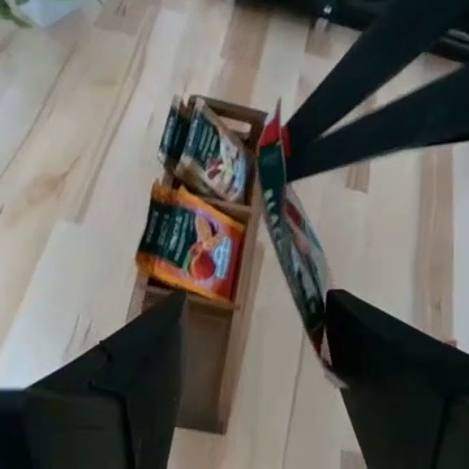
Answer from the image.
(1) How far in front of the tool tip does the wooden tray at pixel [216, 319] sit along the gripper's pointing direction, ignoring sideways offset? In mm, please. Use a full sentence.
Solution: Looking down the gripper's axis, the fingertips are behind the wooden tray at pixel [216, 319] by 188 millimeters.
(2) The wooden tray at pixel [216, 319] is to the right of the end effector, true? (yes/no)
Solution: no
